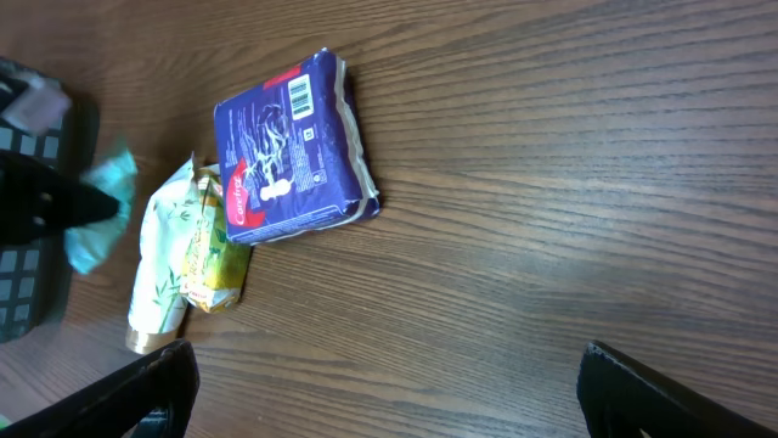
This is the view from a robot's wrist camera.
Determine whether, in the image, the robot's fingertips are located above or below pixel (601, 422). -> Above.
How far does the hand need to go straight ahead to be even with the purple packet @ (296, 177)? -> About 0.208 metres.
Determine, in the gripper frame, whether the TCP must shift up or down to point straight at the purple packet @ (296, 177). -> Down.
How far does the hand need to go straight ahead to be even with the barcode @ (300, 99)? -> About 0.234 metres.
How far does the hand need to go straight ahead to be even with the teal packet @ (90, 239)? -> About 0.242 metres.
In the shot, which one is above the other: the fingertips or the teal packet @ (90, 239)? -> The teal packet @ (90, 239).
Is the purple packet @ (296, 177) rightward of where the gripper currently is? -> No.
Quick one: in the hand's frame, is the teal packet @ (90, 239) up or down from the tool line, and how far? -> 0.095 metres down.
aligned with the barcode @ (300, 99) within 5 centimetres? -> No.
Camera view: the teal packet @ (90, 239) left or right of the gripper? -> Left.
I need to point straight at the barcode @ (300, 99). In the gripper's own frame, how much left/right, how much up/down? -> 0.065 metres left, 0.029 metres up.
